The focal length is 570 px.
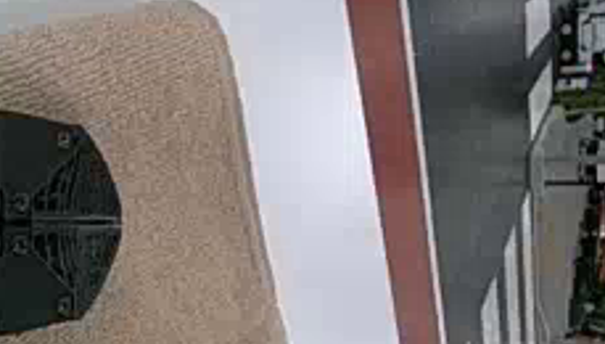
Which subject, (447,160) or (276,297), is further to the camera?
(447,160)

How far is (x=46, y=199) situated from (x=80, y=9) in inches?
4.03

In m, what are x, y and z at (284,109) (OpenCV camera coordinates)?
(-0.011, -0.037, 0.358)

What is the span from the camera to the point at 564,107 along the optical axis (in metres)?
7.230

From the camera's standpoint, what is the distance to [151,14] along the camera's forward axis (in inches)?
9.78

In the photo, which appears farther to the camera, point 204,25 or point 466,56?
point 466,56

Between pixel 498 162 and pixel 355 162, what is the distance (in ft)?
14.329

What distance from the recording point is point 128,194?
0.236 m

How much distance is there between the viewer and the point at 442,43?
3.239m

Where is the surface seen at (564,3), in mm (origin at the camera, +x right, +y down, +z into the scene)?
(3330, -2121, 7396)

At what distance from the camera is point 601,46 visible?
25.090 feet

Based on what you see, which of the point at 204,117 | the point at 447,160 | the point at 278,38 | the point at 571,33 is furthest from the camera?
the point at 571,33

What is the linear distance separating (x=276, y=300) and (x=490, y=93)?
4.271 m

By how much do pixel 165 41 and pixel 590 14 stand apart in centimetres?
867.7

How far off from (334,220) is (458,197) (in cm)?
318.5

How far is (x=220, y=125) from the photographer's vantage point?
0.924 ft

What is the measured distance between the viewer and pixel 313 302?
385 mm

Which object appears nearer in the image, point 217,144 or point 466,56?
point 217,144

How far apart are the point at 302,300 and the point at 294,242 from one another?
0.041 meters

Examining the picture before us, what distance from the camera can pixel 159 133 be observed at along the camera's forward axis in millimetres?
248

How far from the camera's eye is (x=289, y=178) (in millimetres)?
360

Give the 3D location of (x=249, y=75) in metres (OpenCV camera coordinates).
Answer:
(-0.030, -0.053, 0.329)

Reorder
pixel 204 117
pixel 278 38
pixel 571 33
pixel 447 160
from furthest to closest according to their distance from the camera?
pixel 571 33 > pixel 447 160 > pixel 278 38 > pixel 204 117
